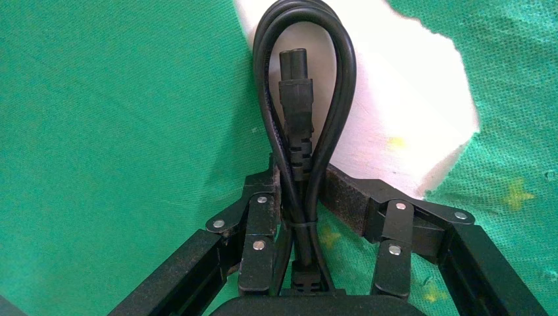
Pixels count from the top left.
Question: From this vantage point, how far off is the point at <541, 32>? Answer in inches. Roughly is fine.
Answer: I'd estimate 4 inches.

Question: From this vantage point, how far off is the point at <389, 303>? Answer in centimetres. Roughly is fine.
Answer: Maybe 7 centimetres.

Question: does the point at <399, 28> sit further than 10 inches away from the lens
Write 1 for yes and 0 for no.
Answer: 0

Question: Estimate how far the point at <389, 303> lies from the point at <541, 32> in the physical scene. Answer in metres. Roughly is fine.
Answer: About 0.12 metres, straight-line.

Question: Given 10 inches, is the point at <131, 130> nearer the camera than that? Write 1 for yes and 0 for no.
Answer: 1

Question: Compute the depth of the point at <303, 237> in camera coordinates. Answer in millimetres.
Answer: Maybe 140 millimetres.

